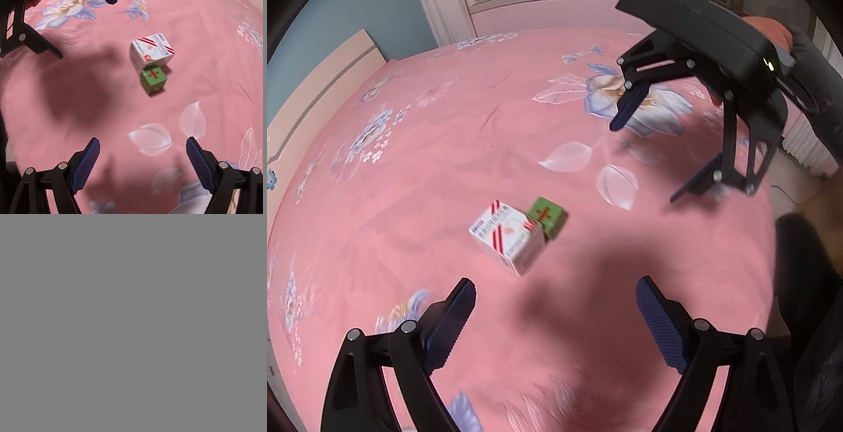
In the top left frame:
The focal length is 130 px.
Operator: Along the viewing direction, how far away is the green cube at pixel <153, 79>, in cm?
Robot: Close to 17.3 cm.
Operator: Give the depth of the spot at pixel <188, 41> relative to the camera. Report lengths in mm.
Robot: Around 226 mm.
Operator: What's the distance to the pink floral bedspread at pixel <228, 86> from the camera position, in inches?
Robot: Maybe 7.9 in.
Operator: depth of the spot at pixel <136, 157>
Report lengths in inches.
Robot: The depth is 6.3 in.
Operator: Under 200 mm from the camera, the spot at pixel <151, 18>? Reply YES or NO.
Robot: NO
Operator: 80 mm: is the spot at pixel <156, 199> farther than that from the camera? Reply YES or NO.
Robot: YES
